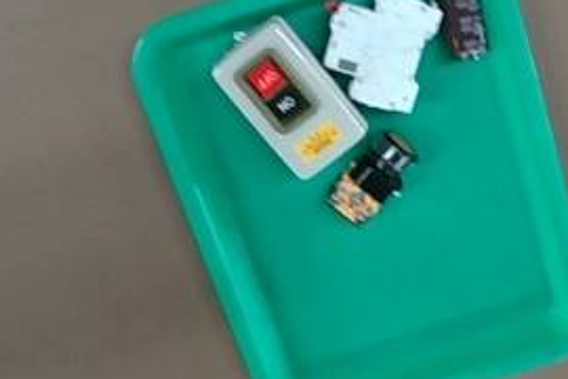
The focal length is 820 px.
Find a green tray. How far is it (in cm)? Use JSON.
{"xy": [457, 291], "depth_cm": 63.1}
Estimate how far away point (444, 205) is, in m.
0.612
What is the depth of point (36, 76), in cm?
56.7
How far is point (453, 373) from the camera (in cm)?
62.9
